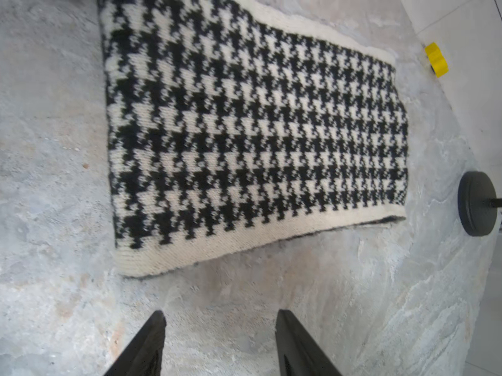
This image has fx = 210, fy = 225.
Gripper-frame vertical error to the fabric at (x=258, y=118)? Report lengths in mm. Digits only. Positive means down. -61
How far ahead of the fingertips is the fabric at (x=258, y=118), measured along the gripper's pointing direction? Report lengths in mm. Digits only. 151
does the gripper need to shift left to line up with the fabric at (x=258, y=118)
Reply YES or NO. NO.
